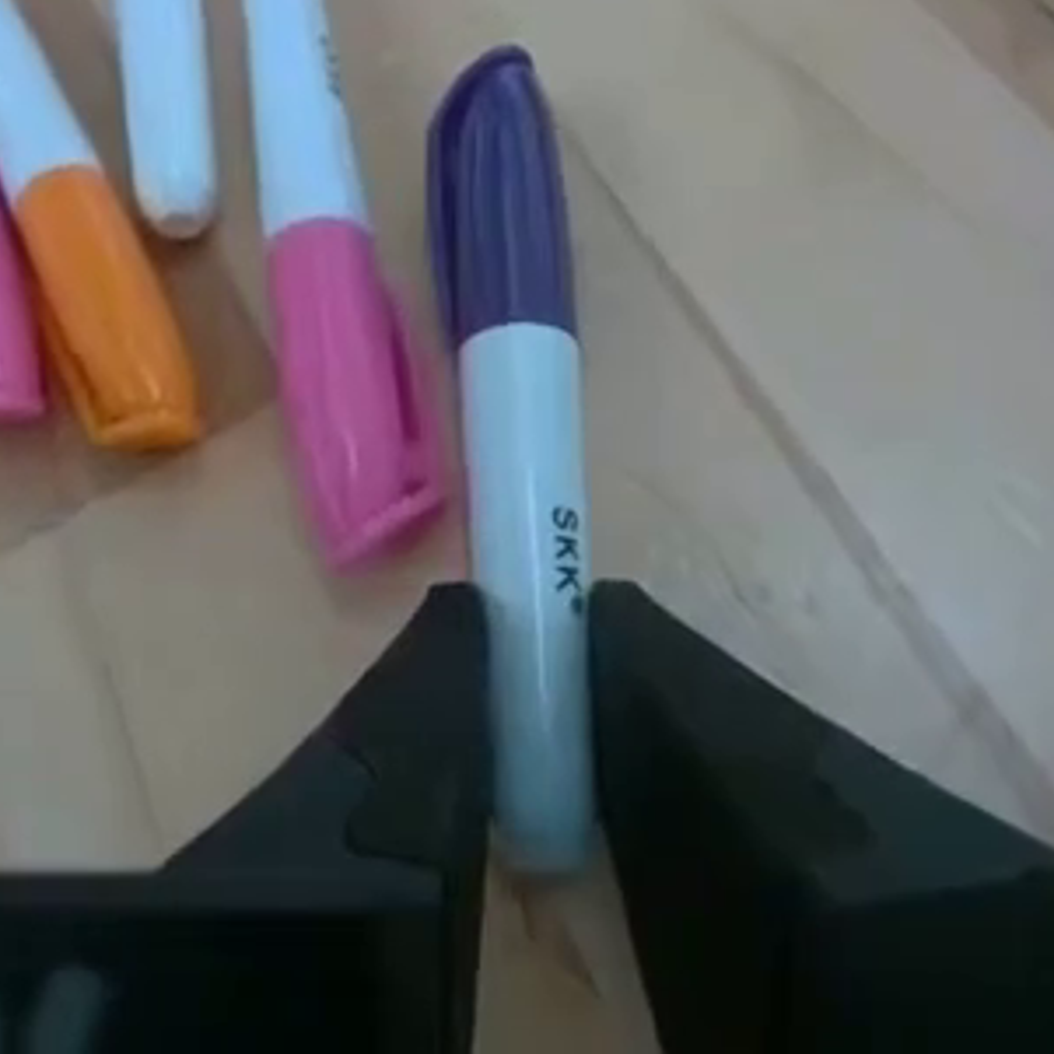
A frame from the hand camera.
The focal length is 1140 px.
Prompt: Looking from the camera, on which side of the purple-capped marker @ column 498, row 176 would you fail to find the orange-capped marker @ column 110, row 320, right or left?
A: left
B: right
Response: B

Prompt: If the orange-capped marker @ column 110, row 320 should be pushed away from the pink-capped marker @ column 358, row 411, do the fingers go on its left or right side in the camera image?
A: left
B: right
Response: B

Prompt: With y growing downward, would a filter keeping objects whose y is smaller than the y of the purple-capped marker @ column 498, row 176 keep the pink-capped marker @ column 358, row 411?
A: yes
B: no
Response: B

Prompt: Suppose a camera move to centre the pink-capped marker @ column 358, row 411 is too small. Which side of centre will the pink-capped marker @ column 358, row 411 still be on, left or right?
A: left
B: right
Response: A

